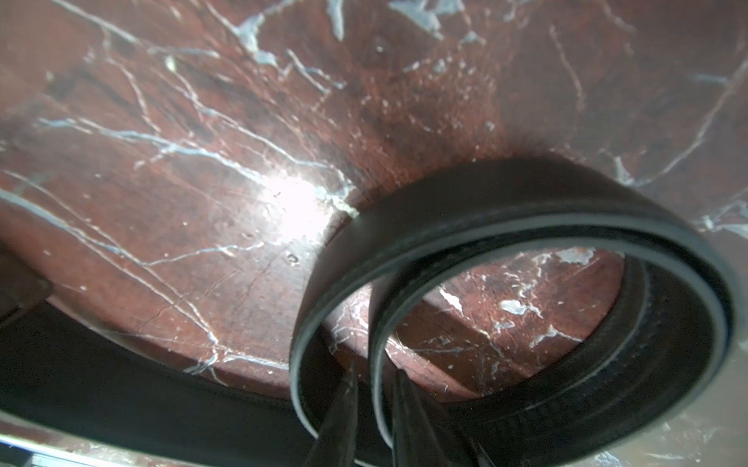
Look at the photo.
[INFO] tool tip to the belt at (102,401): 5.0 in.
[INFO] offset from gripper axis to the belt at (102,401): Left: 4.8 in, down: 1.1 in.
